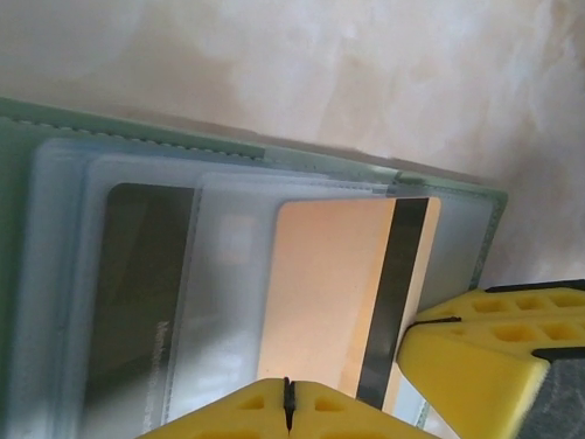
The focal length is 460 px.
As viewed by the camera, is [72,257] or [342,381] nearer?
[72,257]

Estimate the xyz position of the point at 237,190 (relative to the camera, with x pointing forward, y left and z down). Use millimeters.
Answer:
(98, 12, -6)

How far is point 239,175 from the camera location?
98 millimetres

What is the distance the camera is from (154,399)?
0.099 meters

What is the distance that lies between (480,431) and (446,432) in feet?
0.327

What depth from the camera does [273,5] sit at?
0.095m

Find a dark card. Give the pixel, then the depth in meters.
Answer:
(136, 292), 0.090 meters

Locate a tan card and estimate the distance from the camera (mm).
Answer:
(329, 292), 121 mm

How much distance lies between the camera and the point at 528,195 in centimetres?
18.0

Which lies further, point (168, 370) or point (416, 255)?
point (416, 255)

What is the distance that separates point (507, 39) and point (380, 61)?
53 mm

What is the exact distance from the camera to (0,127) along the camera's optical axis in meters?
0.074

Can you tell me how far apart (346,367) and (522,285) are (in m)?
0.073

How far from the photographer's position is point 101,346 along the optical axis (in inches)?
3.47

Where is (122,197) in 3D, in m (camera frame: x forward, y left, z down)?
(0.084, 0.031, -0.004)

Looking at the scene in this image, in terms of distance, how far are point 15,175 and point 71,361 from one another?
0.036 metres

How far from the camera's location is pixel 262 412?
75 mm

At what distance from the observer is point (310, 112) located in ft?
0.358

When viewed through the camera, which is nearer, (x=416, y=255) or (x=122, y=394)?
(x=122, y=394)
